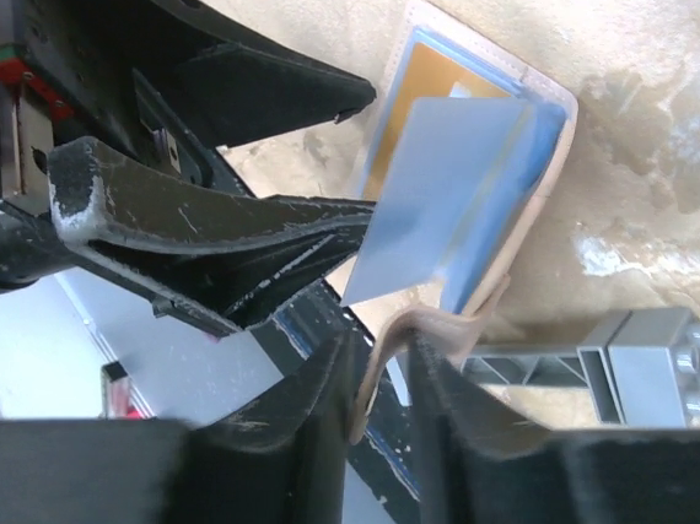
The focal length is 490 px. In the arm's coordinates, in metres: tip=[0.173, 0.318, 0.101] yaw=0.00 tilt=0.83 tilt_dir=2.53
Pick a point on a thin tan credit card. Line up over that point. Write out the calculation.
Thin tan credit card: pixel (431, 74)
Spot straight below the gripper: (516, 257)
Error right in the image ≈ -0.045 m
Error up in the image ≈ 0.073 m
Image right, in the arm's axes = (cos(yaw), sin(yaw)) = (cos(0.00), sin(0.00)) = (1.000, 0.000)
Image up, in the arm's axes = (-sin(yaw), cos(yaw)) = (0.000, 1.000)
Move = error right · image right + error up · image up = -0.045 · (1.000, 0.000) + 0.073 · (0.000, 1.000) = (-0.045, 0.073) m
Target = tip + move = (0.173, 0.318) + (-0.045, 0.073) = (0.128, 0.391) m
Length of the move = √((-0.045)² + 0.073²) = 0.086 m
Lined up before moving (within 0.02 m)? 0.086 ≥ 0.02, so no
